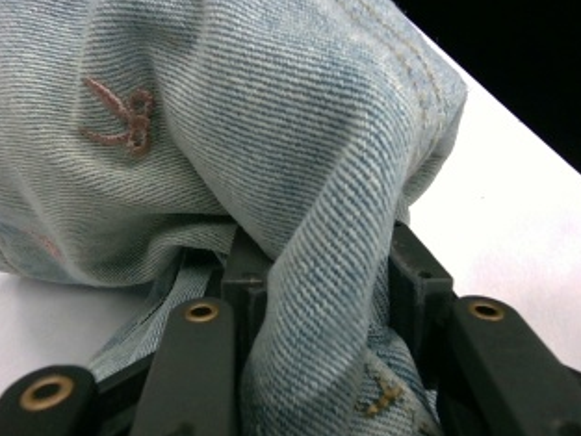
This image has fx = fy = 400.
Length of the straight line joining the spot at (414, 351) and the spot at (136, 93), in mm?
About 75mm apart.
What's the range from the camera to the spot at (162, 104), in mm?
I'd say 81mm.
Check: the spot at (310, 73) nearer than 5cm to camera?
No.
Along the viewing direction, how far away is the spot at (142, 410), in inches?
Maybe 2.0in.
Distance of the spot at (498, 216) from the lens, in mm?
328mm from the camera.
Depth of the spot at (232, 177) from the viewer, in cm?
The spot at (232, 177) sits about 7.7cm away.
